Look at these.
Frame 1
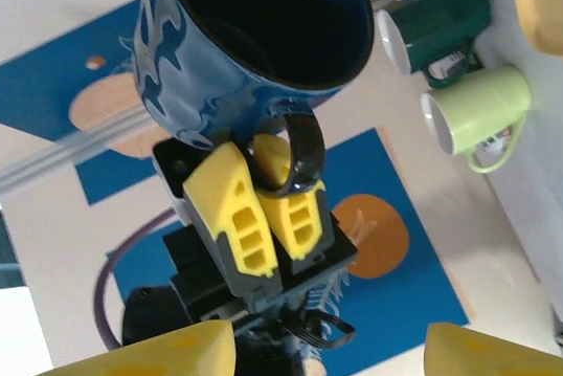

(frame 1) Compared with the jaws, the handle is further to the right in the image.
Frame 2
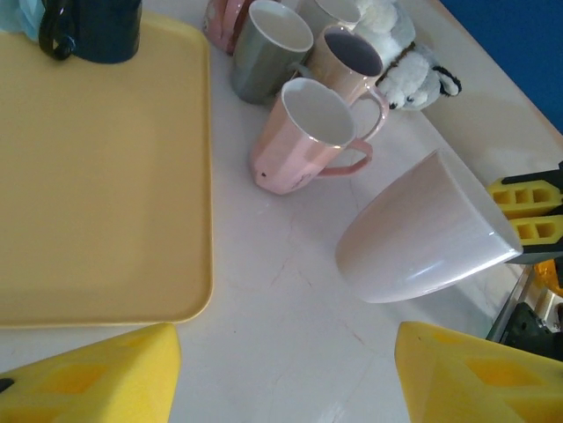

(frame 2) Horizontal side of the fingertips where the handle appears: left
